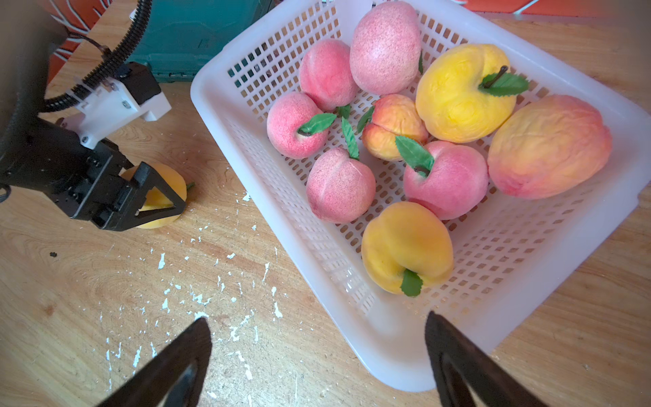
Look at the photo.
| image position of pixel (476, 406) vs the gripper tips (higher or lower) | Lower. |
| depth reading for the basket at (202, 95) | 10.0 inches. |
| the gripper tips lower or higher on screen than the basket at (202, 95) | Lower. |
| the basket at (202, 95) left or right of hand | Left. |
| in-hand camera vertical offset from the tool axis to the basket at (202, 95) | Up 2.8 inches. |
